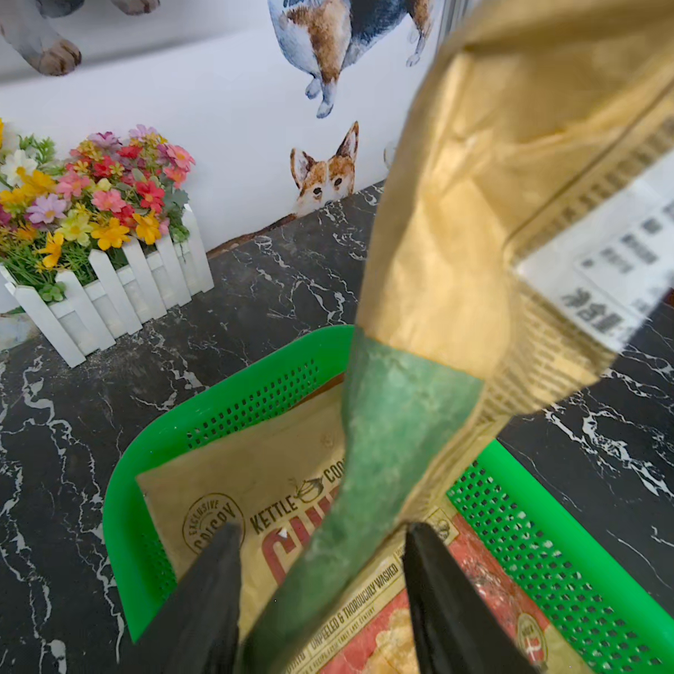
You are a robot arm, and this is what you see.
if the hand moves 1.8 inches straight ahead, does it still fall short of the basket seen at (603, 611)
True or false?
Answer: true
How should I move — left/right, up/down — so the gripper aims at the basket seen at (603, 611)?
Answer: 7.0 inches right, 6.8 inches down
